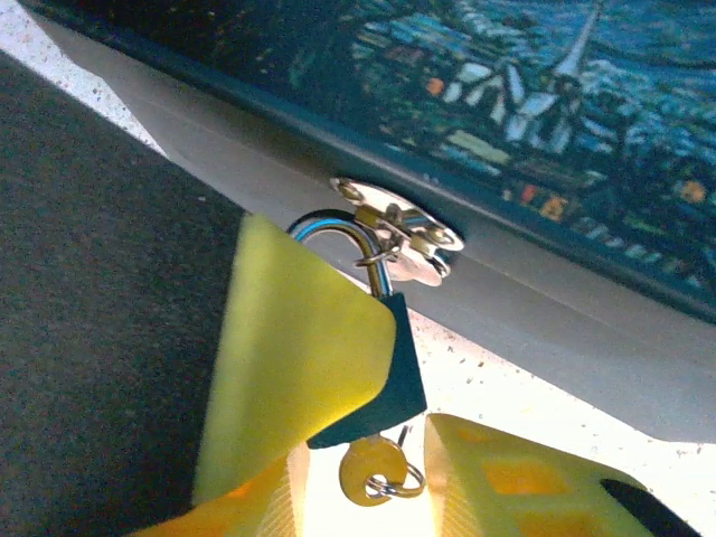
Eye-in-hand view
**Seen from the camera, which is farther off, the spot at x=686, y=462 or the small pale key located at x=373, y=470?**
the spot at x=686, y=462

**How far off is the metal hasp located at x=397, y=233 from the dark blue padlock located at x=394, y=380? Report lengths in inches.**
1.1 inches

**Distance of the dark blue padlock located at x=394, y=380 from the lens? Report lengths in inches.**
3.2 inches

